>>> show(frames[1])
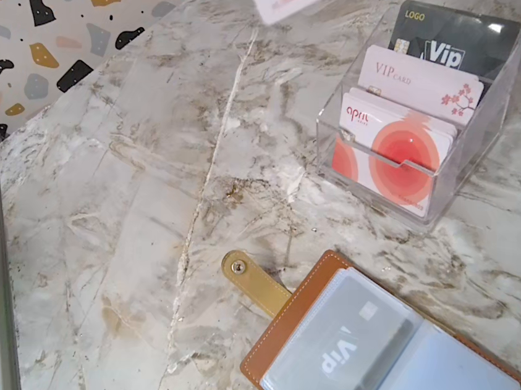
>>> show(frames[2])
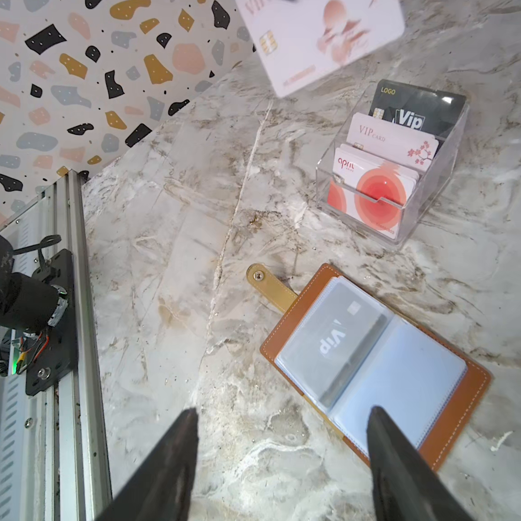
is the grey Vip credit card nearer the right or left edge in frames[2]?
right
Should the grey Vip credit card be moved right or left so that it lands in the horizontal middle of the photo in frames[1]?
left
